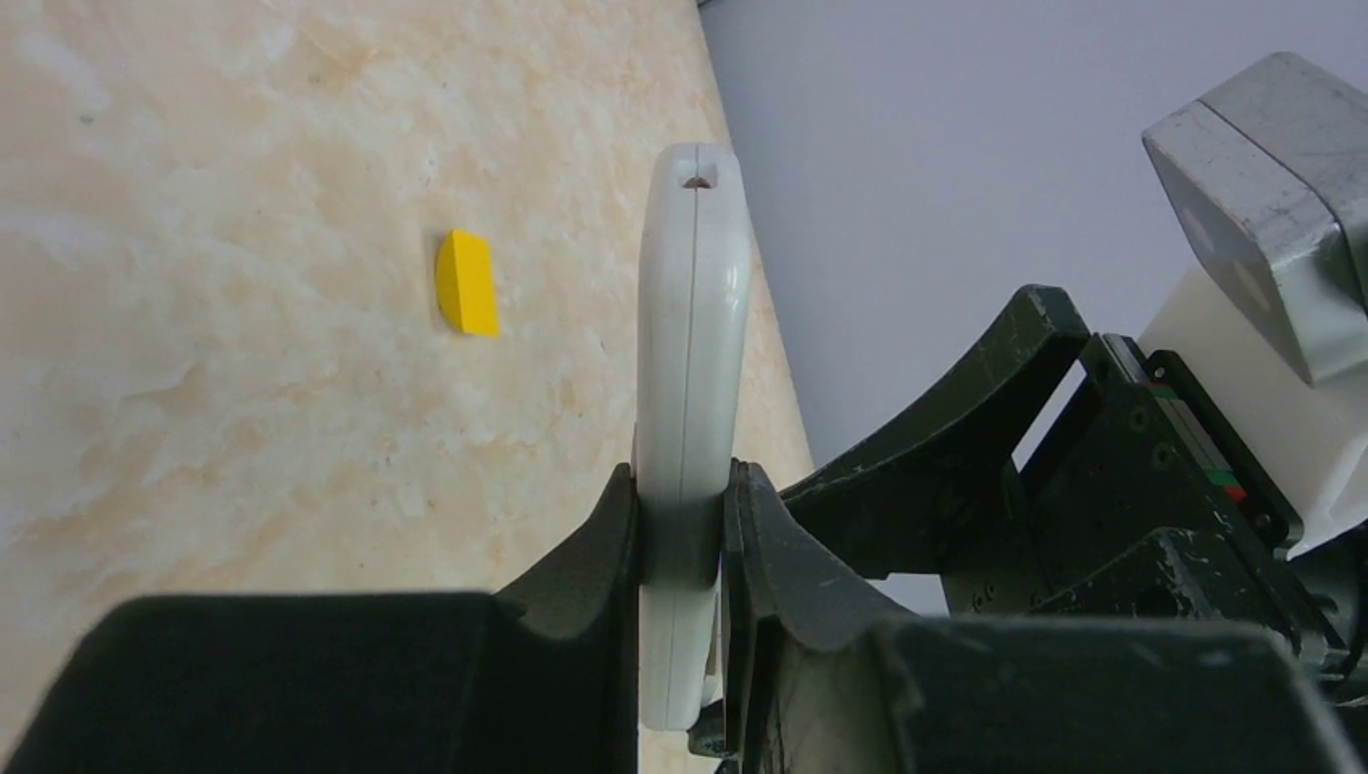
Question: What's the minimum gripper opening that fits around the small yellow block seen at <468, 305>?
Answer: around 0.027 meters

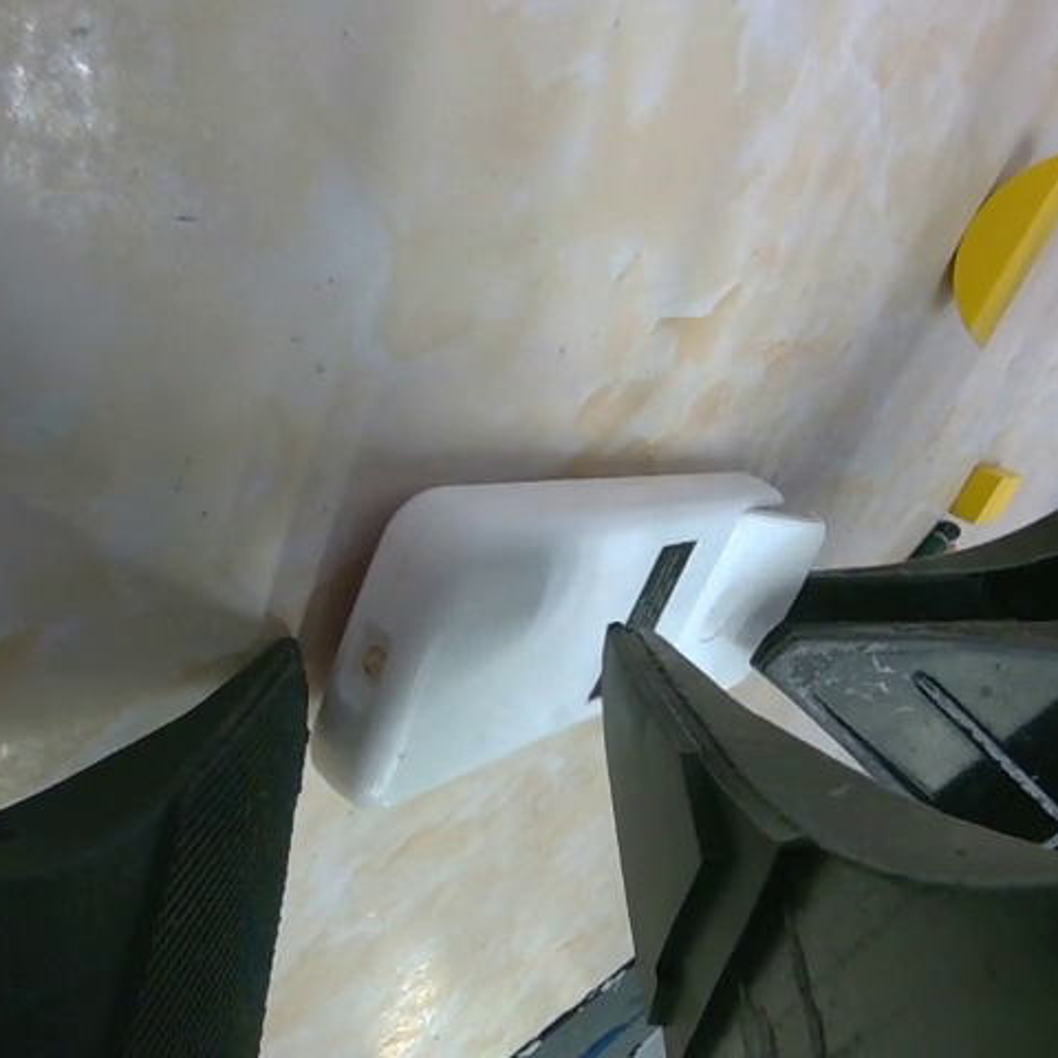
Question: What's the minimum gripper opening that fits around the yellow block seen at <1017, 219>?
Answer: around 0.022 meters

